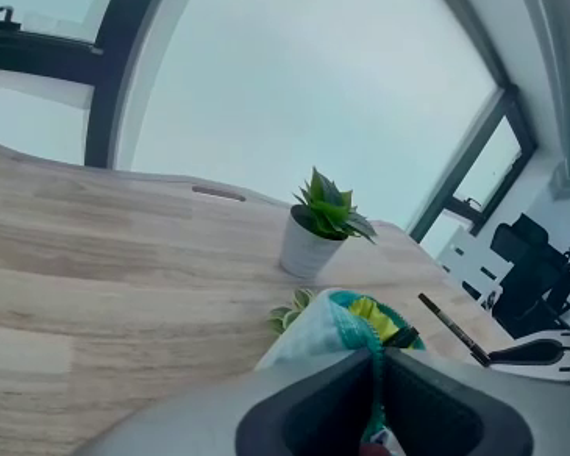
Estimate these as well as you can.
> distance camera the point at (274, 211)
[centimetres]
It's about 59.3 cm away.
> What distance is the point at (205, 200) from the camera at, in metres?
Close to 0.522 m.
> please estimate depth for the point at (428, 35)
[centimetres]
I'd say 73.5 cm.
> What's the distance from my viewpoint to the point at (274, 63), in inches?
The camera is 29.3 in from the point at (274, 63).
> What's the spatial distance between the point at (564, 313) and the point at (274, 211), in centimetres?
It's about 301.1 cm.
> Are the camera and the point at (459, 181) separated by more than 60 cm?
yep
